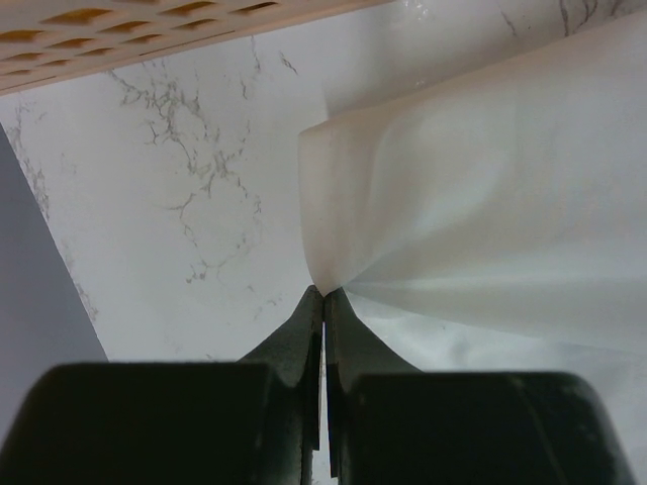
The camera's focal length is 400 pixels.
Which is nearer to us in this shot, point (244, 158) or point (39, 215)?
Point (244, 158)
how far apart point (426, 330) and point (39, 215)
(Unit: centimeters)
23.0 centimetres
Compute the depth of point (354, 333) in camera coordinates. (Unit: centimeters)
9.5 centimetres
From the camera, how far is point (343, 334) in centimeters?
9.4 centimetres
Looking at this photo, what's the depth of point (134, 271) in centimeters?
21.9 centimetres
Along the viewing direction, how far away is point (512, 58) in centimeters?
11.5 centimetres
depth of point (426, 330)
(Unit: centimeters)
16.3 centimetres
